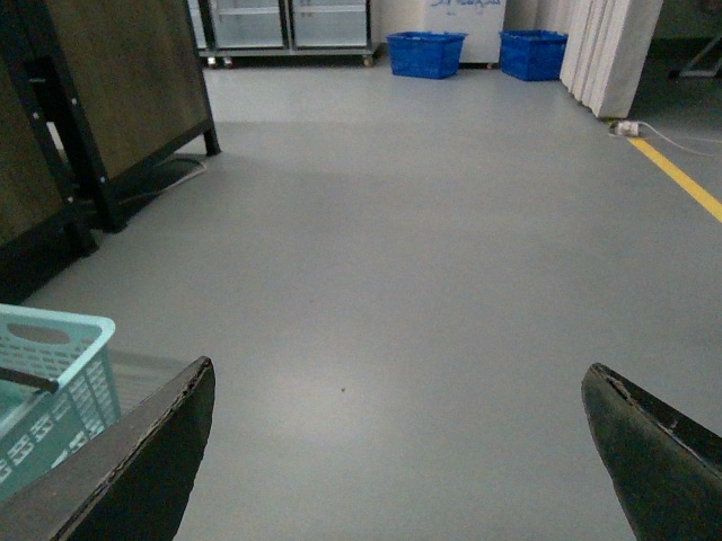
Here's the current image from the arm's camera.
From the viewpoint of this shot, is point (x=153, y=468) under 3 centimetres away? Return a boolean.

False

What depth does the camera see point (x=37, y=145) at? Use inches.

38.5

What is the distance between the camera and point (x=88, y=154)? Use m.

1.124

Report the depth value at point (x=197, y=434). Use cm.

8.9

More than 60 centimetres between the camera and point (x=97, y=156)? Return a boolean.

True

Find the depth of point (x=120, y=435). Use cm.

7.3

